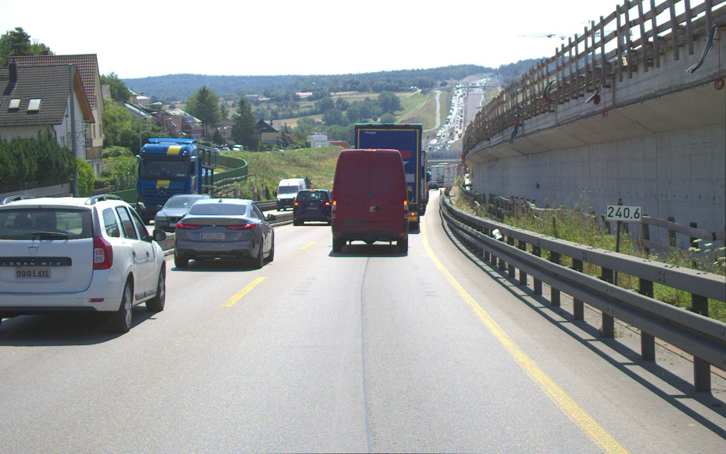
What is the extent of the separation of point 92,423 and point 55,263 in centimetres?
470

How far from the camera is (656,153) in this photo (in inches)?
1270

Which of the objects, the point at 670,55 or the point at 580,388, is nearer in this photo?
the point at 580,388

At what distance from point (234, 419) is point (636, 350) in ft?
18.5

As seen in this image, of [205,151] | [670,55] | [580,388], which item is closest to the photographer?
[580,388]

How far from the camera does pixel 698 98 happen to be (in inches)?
954

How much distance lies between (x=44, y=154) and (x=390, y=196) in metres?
49.8

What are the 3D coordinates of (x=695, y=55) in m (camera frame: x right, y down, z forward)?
(6.15, -3.05, 23.76)

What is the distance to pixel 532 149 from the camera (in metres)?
58.9

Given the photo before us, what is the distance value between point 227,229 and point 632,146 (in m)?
14.2

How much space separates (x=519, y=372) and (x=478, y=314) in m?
5.49

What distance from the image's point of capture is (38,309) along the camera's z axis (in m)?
13.1

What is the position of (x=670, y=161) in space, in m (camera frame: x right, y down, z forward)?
(7.34, -1.43, 30.70)

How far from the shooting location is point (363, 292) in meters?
20.6

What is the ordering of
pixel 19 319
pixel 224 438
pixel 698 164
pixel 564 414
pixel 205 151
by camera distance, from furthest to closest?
pixel 205 151, pixel 698 164, pixel 19 319, pixel 564 414, pixel 224 438

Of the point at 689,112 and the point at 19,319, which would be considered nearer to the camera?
the point at 19,319

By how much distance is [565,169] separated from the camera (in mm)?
49867

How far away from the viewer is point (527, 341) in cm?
1414

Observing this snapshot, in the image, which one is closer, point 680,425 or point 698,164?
point 680,425

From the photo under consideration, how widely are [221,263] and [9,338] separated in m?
14.1

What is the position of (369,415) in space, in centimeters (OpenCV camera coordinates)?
(6, 137, 924)

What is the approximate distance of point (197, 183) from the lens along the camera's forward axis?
2314 inches

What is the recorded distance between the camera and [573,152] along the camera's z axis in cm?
4731
